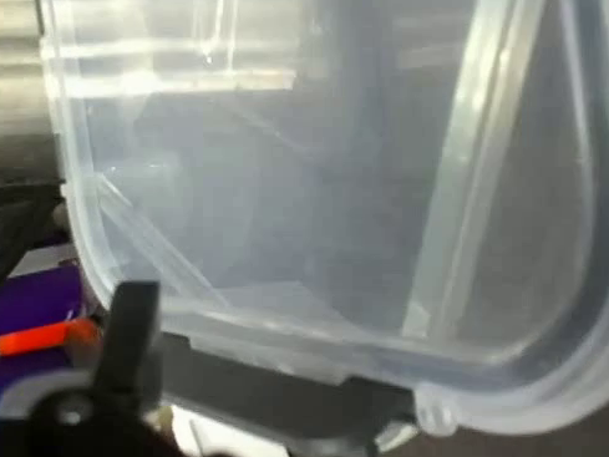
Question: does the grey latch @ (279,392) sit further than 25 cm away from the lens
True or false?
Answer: False.

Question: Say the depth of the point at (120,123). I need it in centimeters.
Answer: Roughly 25.4 cm.

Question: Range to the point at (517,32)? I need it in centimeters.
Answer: Roughly 13.7 cm.

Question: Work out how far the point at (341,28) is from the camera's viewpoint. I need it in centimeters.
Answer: Roughly 17.6 cm.

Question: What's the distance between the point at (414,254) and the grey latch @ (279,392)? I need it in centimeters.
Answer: Roughly 4.2 cm.

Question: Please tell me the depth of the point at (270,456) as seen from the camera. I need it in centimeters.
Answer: Roughly 31.5 cm.

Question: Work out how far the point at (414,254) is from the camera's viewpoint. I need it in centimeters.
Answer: Roughly 16.3 cm.

